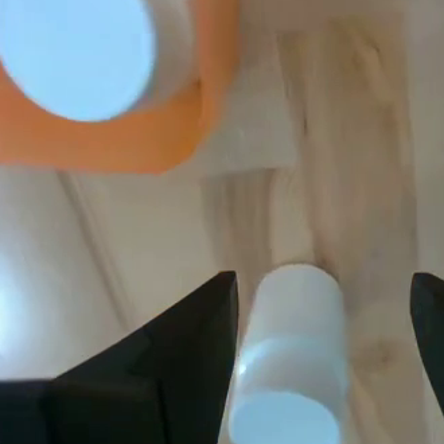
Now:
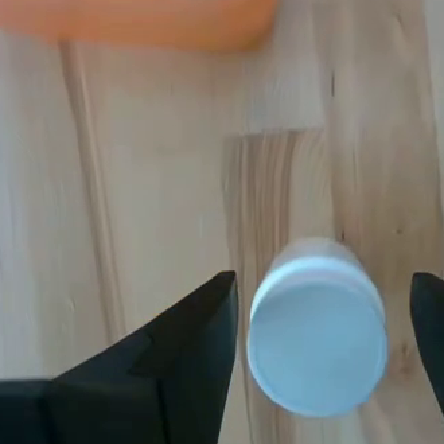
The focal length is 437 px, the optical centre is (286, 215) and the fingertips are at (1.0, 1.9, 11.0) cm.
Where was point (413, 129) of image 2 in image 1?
[390, 165]
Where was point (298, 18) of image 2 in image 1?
[263, 49]
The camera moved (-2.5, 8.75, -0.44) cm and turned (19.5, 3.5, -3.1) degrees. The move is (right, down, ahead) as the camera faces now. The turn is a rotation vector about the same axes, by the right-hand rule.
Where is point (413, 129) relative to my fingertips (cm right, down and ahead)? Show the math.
Same point in image 1: (390, 165)
Lens distortion: small
Without the rotation = (390, 165) rotated by (-19.5, -3.5, 3.1) degrees = (362, 320)
Parallax in y = 320 - 129 = 191 px
Pixels from centre = 320 - 215 = 105 px
Depth = (focal length · move down - pixels from centre · move ahead) / parallax = (437 · 8.75 - 105 · (-0.44)) / 191 = (3823.75 - (-46.2)) / 191 = 3869.95 / 191 = 20.3 cm
Right of the camera = (x - centre x) · depth / focal length = (413 - 286) · 20.3 / 437 = 5.9 cm
Down from the camera = (y - centre y) · depth / focal length = (129 - 215) · 20.3 / 437 = -4.0 cm
From the fingertips = (right, down, depth) - fingertips = (5.9, -4.0, 20.3) - (1.0, 1.9, 11.0) = (4.9, -5.9, 9.3) cm
If I closed now, would that point be between the fingertips? no
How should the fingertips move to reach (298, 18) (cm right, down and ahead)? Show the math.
Same point in image 1: (263, 49)
Lens distortion: small
Without the rotation = (263, 49) rotated by (-19.5, -3.5, 3.1) degrees = (243, 203)
Parallax in y = 203 - 18 = 185 px
Pixels from centre = 203 - 215 = -12 px
Depth = (focal length · move down - pixels from centre · move ahead) / parallax = (437 · 8.75 - (-12) · (-0.44)) / 185 = (3823.75 - 5.28) / 185 = 3818.47 / 185 = 20.6 cm
Right of the camera = (x - centre x) · depth / focal length = (298 - 286) · 20.6 / 437 = 0.6 cm
Down from the camera = (y - centre y) · depth / focal length = (18 - 215) · 20.6 / 437 = -9.3 cm
From the fingertips = (right, down, depth) - fingertips = (0.6, -9.3, 20.6) - (1.0, 1.9, 11.0) = (-0.4, -11.2, 9.6) cm
If I closed now, would that point be between the fingertips? no
